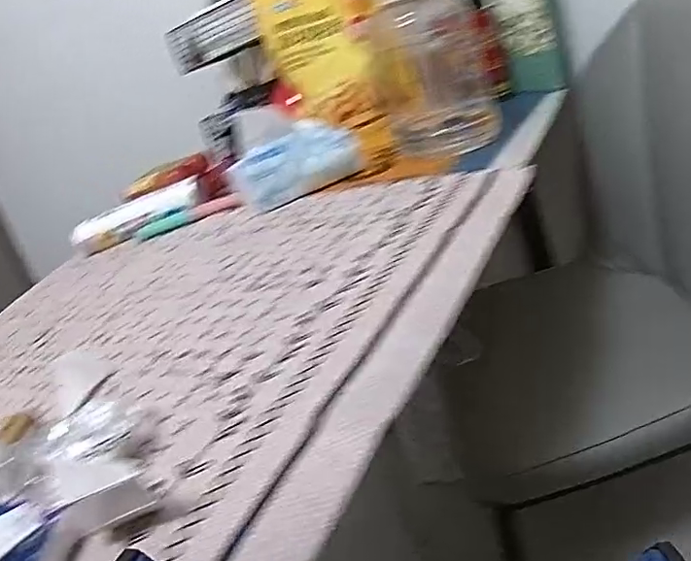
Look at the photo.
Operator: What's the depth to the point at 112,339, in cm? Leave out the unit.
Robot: 48.5
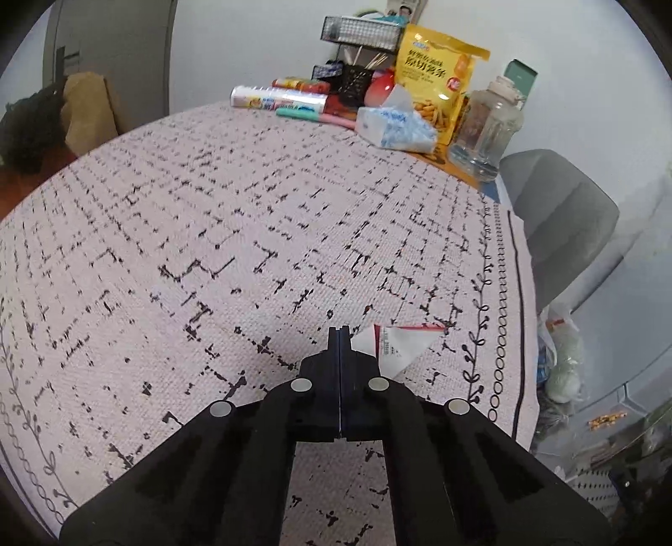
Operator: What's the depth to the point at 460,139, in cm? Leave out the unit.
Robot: 42.1
